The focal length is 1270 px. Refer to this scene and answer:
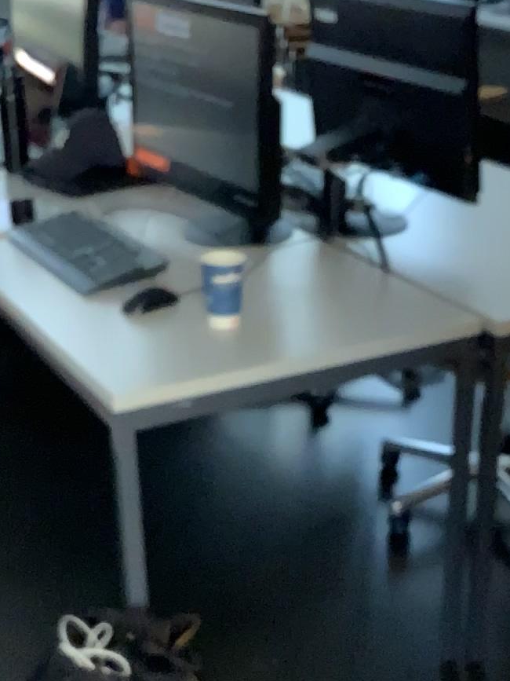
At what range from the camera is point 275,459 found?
134 inches

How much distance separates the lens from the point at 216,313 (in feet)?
7.61

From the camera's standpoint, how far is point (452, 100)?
8.88ft

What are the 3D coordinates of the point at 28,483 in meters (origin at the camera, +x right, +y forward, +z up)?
(-0.59, 3.30, -0.37)

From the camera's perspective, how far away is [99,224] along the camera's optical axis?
2831 mm

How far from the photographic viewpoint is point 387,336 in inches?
88.8

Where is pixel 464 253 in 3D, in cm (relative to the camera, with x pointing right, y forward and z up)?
(43, 264, 18)

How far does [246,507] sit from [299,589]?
41 centimetres

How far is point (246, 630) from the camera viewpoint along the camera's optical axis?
8.67 ft

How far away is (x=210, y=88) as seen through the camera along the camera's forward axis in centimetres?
272

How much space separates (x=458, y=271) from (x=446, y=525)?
51cm

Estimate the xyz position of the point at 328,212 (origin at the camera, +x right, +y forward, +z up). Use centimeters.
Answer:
(16, 272, 27)

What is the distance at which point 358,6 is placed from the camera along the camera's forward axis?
278 centimetres

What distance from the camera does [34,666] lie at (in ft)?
6.83
